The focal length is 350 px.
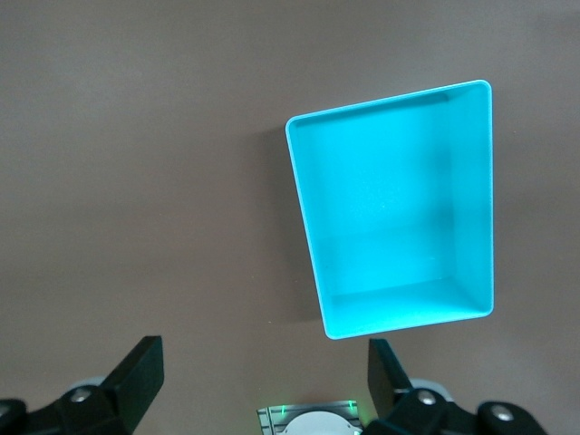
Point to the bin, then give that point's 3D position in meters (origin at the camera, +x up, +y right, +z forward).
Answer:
[400, 208], at (0.016, 0.169, 0.548)

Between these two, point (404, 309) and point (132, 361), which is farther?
point (404, 309)

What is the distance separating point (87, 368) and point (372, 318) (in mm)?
546

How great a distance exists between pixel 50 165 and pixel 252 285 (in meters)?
0.369

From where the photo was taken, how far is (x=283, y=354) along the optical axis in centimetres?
64.4

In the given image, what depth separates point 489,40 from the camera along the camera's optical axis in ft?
1.545

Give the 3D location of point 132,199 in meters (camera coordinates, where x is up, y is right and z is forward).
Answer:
(0.030, -0.252, 0.553)

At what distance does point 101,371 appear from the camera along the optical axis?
2.180 feet

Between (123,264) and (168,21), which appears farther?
(123,264)

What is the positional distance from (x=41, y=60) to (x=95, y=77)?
7.7 cm

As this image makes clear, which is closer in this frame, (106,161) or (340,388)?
(106,161)

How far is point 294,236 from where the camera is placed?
0.568 m

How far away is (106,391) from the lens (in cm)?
11.3

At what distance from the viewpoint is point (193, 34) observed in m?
0.476

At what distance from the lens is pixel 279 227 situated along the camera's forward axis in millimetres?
563

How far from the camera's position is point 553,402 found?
2.186ft

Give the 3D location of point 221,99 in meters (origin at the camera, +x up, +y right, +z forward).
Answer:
(0.172, -0.101, 0.502)

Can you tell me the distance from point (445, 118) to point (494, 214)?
17.5cm
